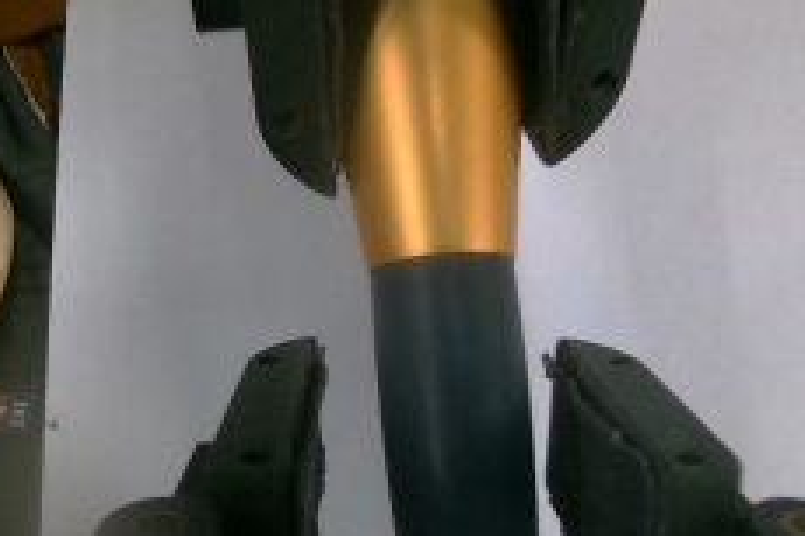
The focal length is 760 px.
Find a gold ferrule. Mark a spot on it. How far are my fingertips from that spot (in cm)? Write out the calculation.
Where the fingertips would meet: pixel (429, 396), depth ≈ 11.2 cm
Gold ferrule: pixel (435, 96), depth ≈ 8.5 cm
Forward = object depth − fingertip depth = 8.5 − 11.2 = -2.7 cm
Right of the fingertips ≈ -0.1 cm
Down from the fingertips ≈ -3.5 cm
Distance = √(forward² + right² + down²) = √((-2.7)² + (-0.1)² + (-3.5)²) = 4.4 cm
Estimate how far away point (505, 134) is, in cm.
8.9
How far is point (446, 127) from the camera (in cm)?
8.5
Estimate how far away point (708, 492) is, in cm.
6.7
